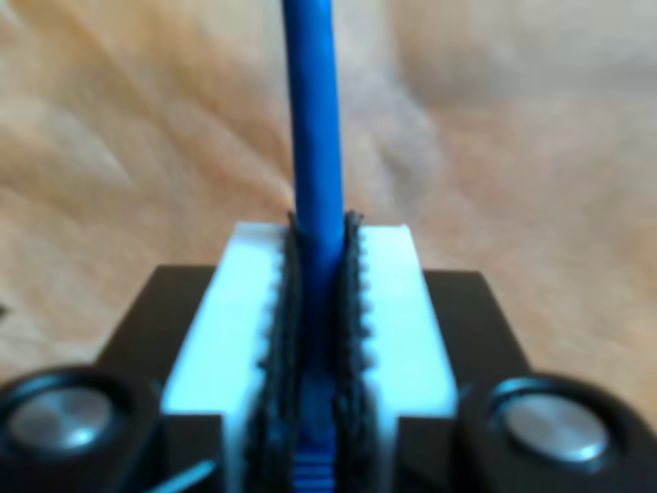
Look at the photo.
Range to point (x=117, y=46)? approximately 15.4cm
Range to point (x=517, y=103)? approximately 17.1cm
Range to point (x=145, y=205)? approximately 17.4cm
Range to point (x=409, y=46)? approximately 16.5cm
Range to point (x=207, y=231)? approximately 17.9cm
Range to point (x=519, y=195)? approximately 18.0cm
